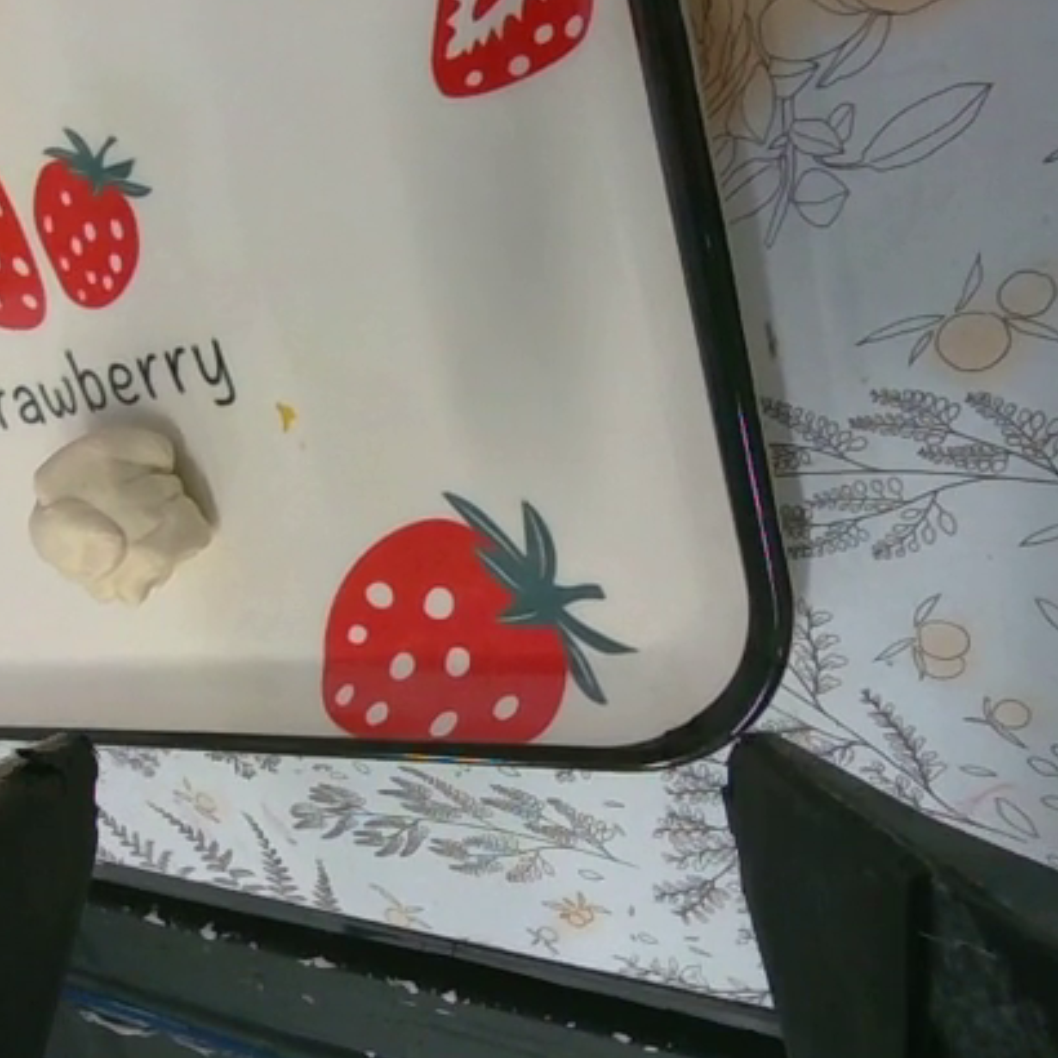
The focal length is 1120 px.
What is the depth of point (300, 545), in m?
0.285
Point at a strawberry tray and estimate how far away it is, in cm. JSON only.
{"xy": [290, 223], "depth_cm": 23.9}
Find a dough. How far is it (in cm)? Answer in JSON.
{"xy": [114, 522], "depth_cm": 27.4}
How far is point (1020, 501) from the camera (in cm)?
19.9
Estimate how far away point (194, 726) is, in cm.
34.5
